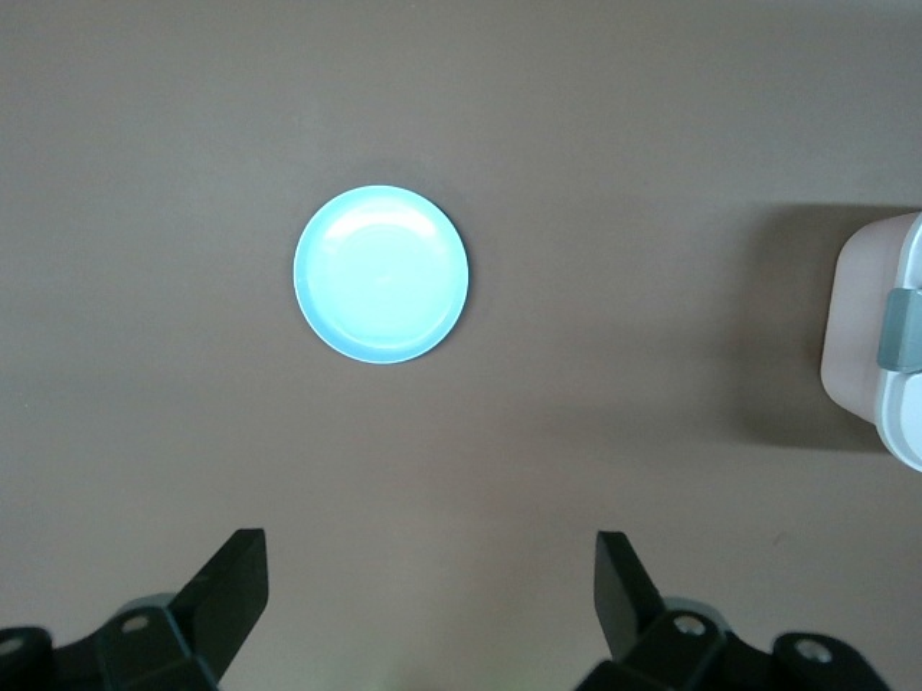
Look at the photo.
The real-world width of the light blue plate seen at <379, 255> is close to 18.4 cm.
